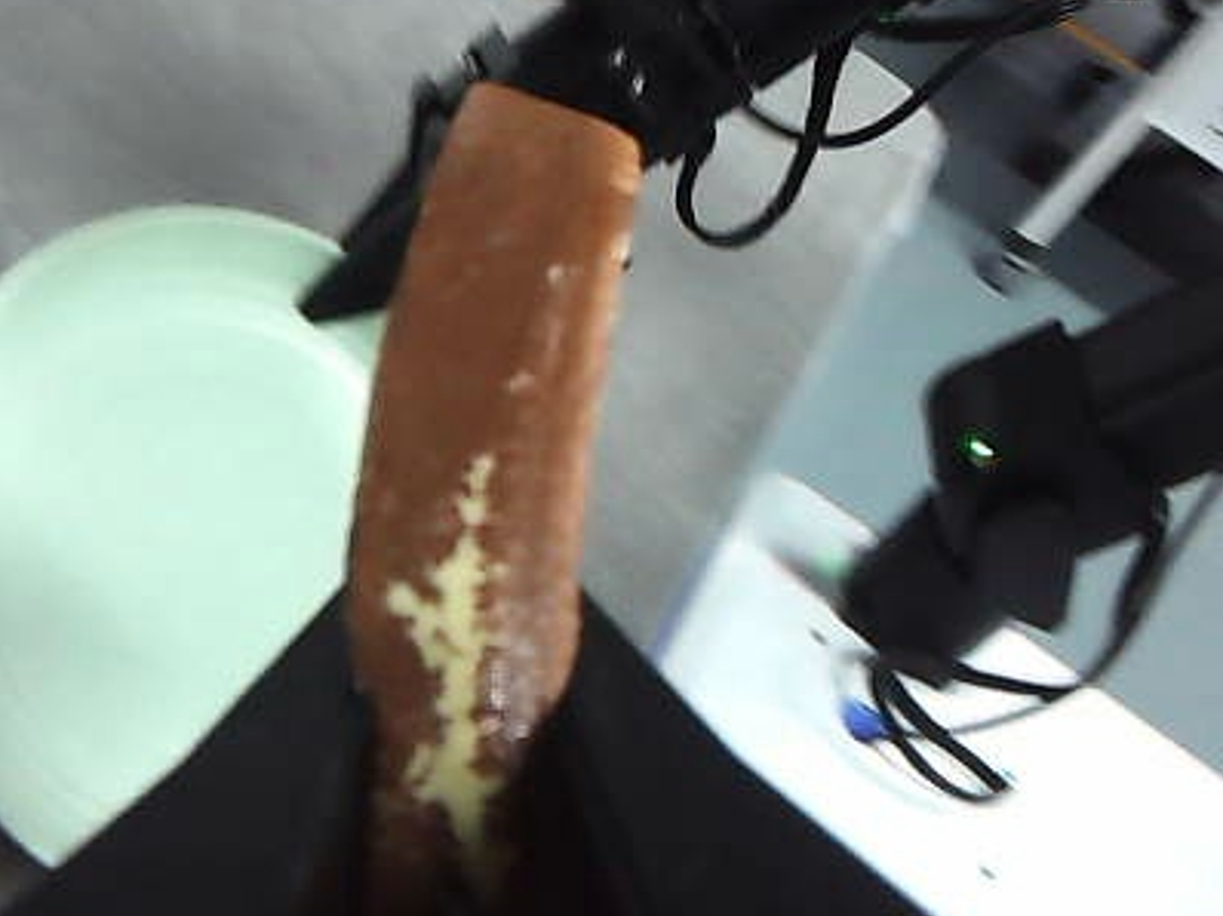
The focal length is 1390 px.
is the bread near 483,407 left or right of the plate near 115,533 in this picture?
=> Right
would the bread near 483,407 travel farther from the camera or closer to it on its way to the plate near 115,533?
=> Farther
